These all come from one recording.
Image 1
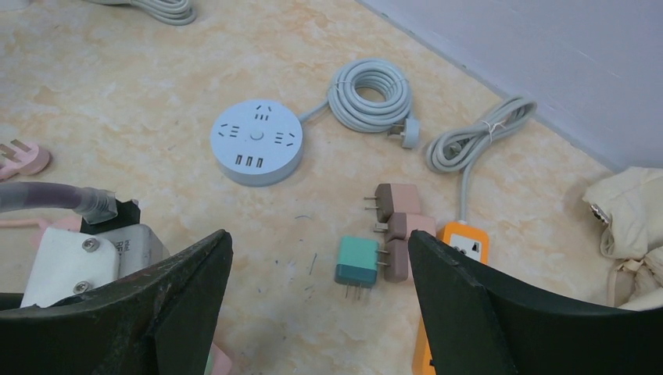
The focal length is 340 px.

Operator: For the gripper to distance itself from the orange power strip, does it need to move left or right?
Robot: Left.
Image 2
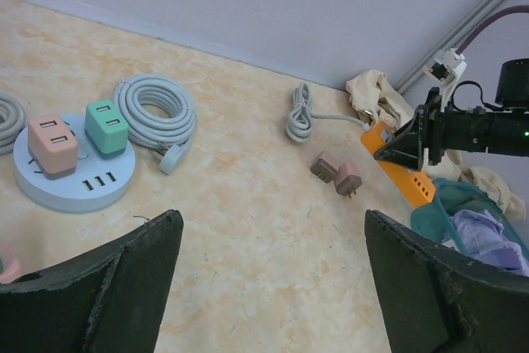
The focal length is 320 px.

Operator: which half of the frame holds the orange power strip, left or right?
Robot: Right.
